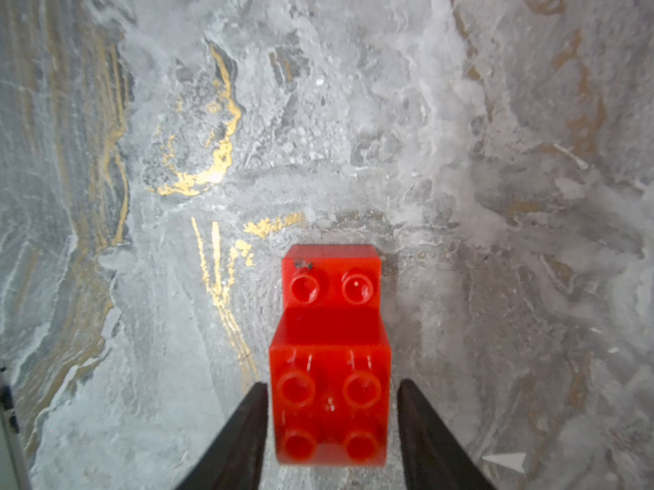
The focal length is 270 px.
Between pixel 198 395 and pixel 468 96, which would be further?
pixel 198 395

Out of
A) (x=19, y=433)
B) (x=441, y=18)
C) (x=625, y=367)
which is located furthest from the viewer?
(x=19, y=433)

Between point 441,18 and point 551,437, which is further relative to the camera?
point 551,437

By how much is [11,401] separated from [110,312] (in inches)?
2.56

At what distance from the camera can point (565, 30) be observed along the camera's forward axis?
84 mm

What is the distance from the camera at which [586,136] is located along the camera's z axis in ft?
0.30

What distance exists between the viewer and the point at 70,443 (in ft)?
0.42

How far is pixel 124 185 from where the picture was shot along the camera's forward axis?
102 mm

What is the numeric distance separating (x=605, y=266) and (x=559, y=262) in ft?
0.06

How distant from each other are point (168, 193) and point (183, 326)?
4.9 cm

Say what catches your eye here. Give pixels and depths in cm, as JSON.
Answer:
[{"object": "worktop", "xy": [511, 170], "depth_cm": 9.4}]

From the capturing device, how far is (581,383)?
109 millimetres

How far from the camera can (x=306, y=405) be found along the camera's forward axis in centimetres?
7.4

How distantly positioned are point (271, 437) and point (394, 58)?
14.6 centimetres

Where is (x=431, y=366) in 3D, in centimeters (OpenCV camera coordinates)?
(4.3, 4.6, 11.1)

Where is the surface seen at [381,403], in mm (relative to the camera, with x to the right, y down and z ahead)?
(15, 41, 75)

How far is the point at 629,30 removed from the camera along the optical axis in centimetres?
8.3

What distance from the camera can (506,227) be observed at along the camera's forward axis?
0.10m
